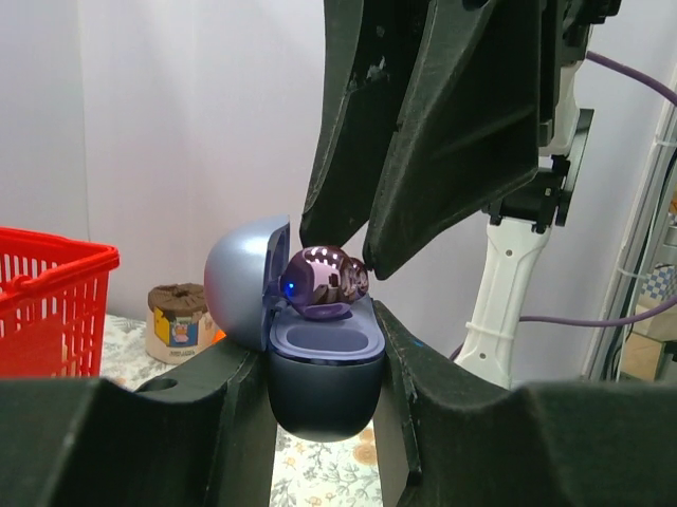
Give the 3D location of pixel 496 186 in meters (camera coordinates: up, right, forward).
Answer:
(0.024, 0.055, 0.138)

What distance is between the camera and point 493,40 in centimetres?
12.6

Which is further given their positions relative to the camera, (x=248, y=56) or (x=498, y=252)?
(x=248, y=56)

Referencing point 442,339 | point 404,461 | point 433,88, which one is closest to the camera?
point 404,461

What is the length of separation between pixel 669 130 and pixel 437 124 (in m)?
0.71

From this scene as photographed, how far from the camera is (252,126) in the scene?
2.514ft

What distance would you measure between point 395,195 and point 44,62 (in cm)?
95.3

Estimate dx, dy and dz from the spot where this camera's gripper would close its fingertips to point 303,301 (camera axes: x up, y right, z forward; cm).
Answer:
(0.7, -0.5, -4.7)

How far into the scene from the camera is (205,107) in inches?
30.48

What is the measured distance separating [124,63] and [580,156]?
79.2 centimetres

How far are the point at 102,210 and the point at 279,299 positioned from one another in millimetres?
914

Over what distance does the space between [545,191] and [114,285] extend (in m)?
0.87

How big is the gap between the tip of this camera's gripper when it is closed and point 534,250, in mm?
371

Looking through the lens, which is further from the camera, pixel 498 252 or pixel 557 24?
pixel 498 252

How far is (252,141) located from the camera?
2.535ft

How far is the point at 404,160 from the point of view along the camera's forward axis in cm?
10.9

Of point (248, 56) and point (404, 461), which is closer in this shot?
point (404, 461)

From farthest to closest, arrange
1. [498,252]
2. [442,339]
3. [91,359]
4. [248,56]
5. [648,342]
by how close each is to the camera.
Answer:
[648,342], [442,339], [248,56], [91,359], [498,252]

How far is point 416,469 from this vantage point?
0.07 metres

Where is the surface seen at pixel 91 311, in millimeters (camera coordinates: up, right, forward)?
(-68, -303, 522)

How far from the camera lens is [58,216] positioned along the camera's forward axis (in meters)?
0.83

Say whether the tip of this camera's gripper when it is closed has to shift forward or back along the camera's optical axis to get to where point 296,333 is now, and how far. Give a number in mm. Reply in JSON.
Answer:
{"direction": "back", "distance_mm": 54}

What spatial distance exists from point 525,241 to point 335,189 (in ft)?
1.24

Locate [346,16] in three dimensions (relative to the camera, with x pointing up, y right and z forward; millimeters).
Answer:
(80, 5, 136)

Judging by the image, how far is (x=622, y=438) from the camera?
3.1cm

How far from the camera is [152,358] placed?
2.419ft

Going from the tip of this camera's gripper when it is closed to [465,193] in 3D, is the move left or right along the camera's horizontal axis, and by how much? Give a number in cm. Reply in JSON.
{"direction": "right", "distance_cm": 4.5}
